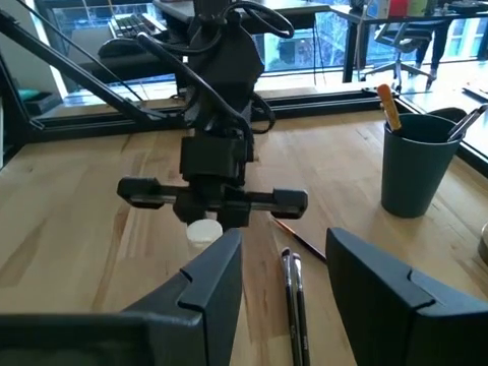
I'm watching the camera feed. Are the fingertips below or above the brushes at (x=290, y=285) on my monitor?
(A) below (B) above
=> (B)
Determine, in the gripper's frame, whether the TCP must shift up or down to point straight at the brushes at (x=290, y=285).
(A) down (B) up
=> (A)
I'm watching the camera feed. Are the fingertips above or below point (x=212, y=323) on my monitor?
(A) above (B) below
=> (A)
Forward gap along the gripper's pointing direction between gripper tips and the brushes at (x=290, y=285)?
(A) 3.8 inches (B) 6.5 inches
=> (B)
